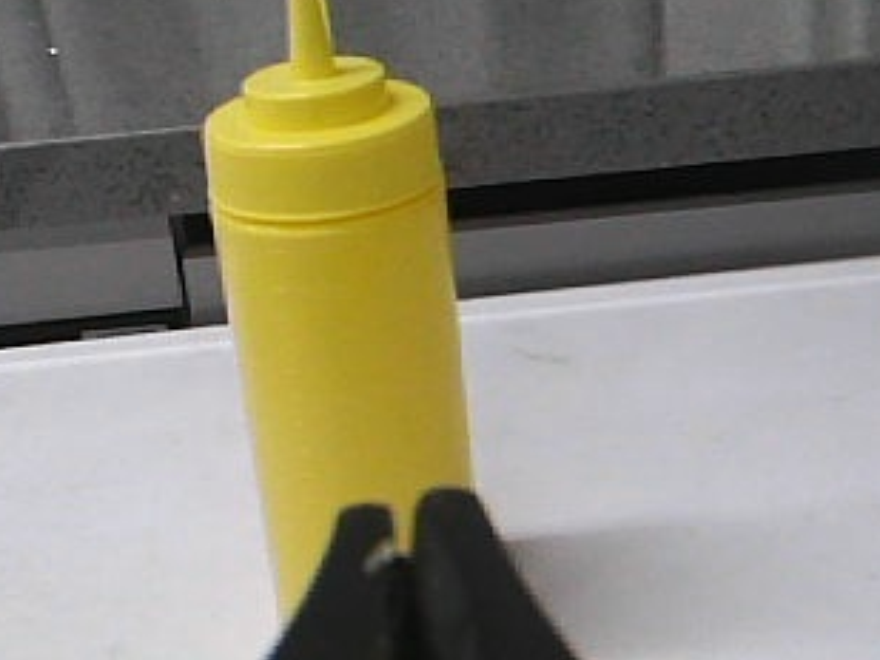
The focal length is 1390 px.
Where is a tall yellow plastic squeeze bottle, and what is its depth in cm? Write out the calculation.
Pixel: (323, 155)
Edges: (221, 259), (447, 227)
Size in the image = √((447 − 221)² + (259 − 227)²) = 228 px
Real size ≈ 5.8 cm
Distance = focal length × real size ÷ size in the image = 1390 × 5.8 ÷ 228 = 35.4 cm
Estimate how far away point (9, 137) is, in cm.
59.5
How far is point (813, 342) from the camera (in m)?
0.537
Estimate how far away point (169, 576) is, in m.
0.443
